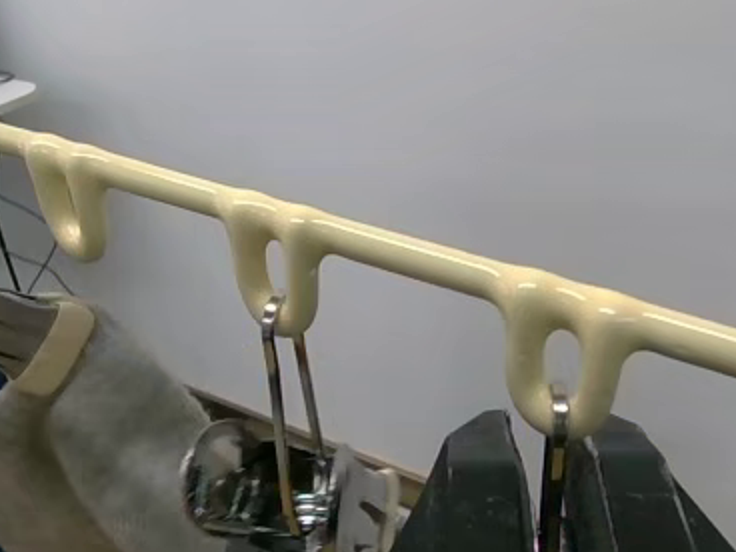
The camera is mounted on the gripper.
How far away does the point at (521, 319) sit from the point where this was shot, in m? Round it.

Roughly 0.09 m from the viewpoint.

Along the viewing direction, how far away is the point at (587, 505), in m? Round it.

Roughly 0.08 m from the viewpoint.

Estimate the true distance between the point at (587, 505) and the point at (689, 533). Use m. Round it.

roughly 0.01 m

